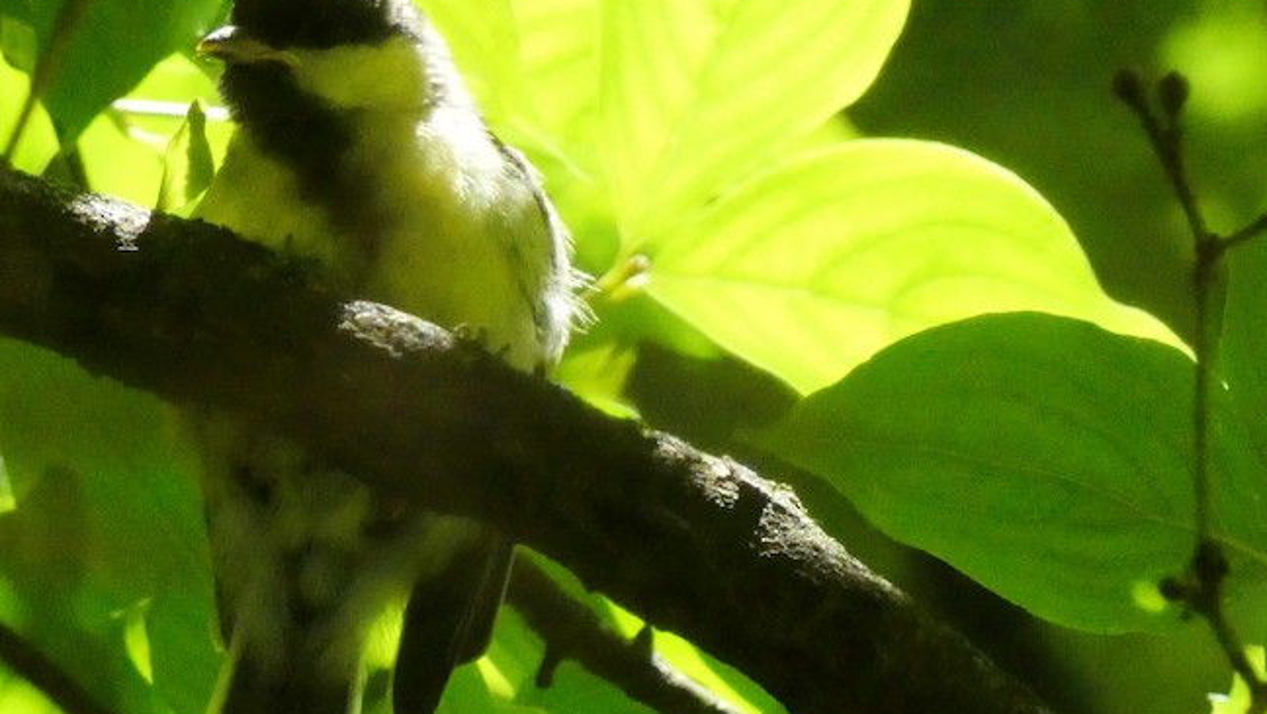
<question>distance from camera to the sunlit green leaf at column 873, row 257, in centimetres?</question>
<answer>48.5</answer>
